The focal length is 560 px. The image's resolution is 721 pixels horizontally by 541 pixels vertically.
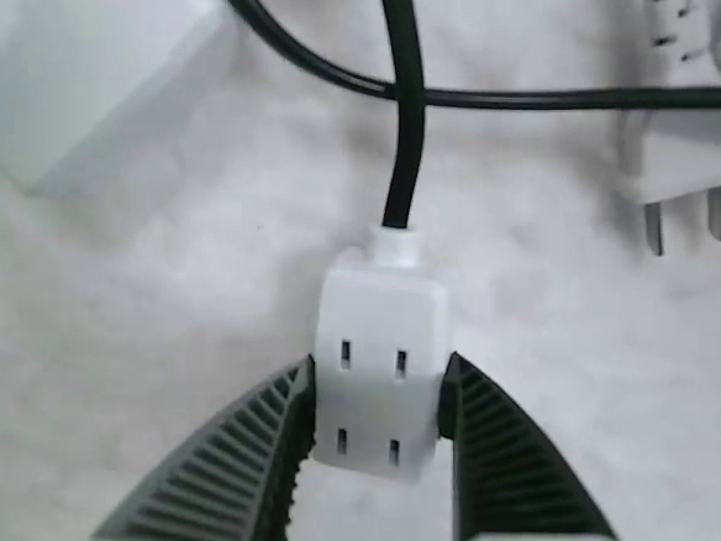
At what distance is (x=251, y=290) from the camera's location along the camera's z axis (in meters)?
0.122

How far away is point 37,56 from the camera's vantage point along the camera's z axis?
0.094m

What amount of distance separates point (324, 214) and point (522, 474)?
0.198 feet

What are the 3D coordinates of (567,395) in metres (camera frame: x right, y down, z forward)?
(0.049, 0.029, 0.134)

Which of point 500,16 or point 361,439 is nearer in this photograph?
point 500,16

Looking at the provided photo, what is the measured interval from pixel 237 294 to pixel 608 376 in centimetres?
8.7

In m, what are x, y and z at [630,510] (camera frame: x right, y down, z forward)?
(0.071, 0.063, 0.151)

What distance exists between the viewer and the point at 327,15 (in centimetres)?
9.8

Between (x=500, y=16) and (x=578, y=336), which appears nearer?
(x=500, y=16)

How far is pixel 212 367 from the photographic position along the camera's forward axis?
130mm

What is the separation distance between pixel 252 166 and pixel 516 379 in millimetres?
77

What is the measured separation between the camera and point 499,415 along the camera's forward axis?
0.336 feet

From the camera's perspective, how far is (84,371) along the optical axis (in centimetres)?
13.0

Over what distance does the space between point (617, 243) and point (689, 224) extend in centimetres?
1.4

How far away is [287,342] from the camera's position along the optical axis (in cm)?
12.9

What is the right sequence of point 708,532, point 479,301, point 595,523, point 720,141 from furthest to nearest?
point 708,532
point 479,301
point 720,141
point 595,523

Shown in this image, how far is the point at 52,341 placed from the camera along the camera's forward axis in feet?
0.415

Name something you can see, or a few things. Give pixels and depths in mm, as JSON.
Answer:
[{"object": "white outlet socket", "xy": [379, 361], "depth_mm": 110}, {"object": "blurred white block", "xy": [82, 77], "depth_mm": 95}, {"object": "loose white two-prong plug", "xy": [685, 176], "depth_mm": 105}]
